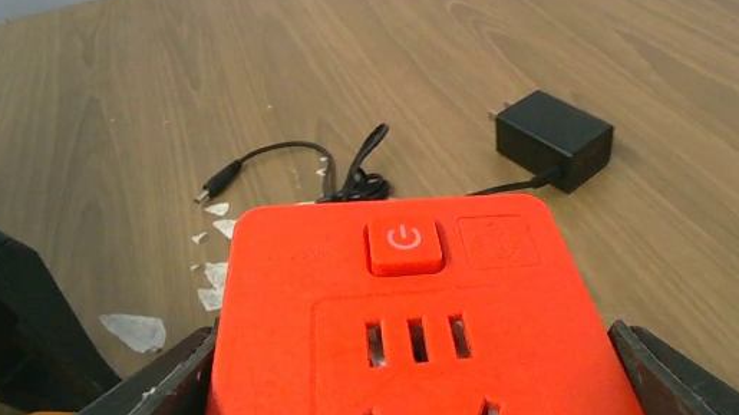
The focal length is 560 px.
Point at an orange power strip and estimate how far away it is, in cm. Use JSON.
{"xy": [415, 358], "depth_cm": 8.0}
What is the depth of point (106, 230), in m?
0.287
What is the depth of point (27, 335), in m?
0.173
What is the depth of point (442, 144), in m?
0.313
